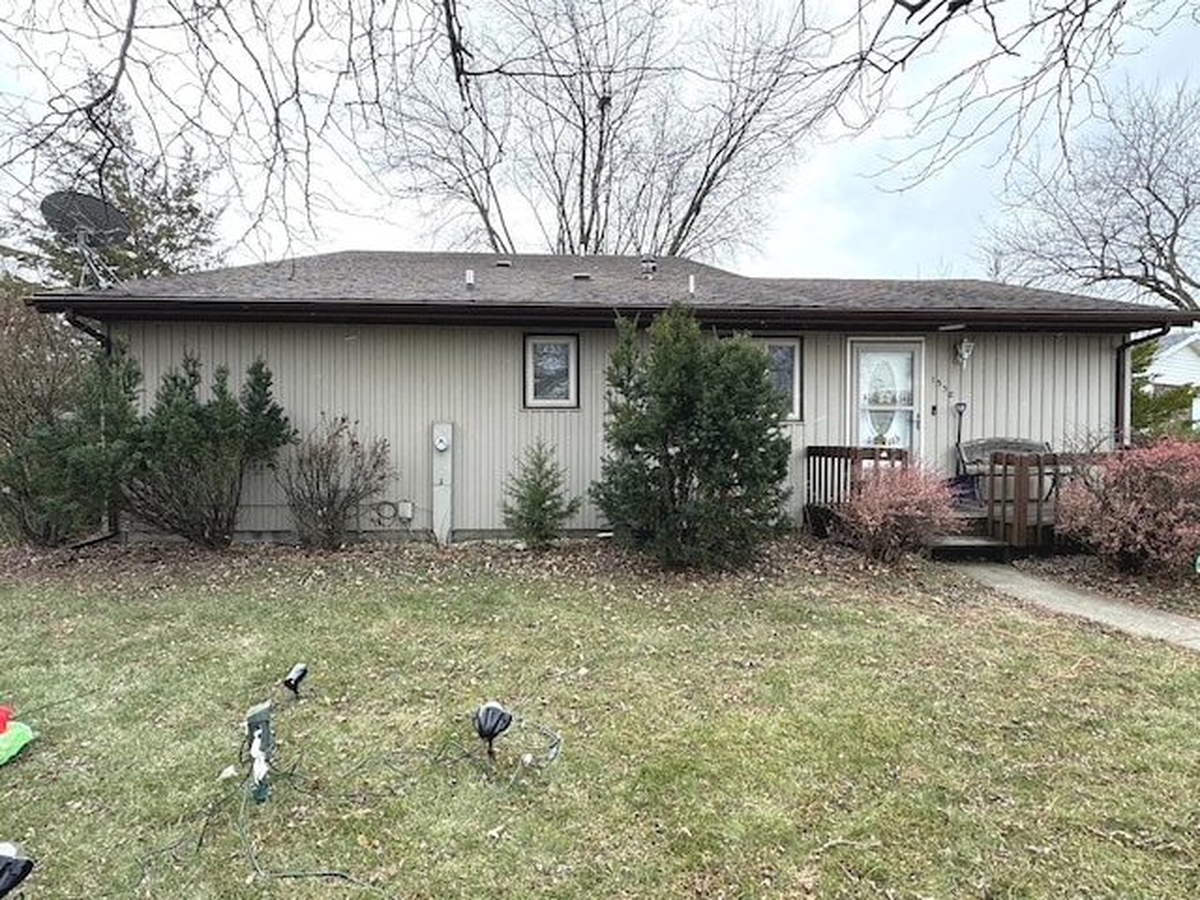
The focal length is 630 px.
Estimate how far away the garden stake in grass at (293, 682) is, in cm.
313.9
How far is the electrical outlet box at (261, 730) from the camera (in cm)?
238.4
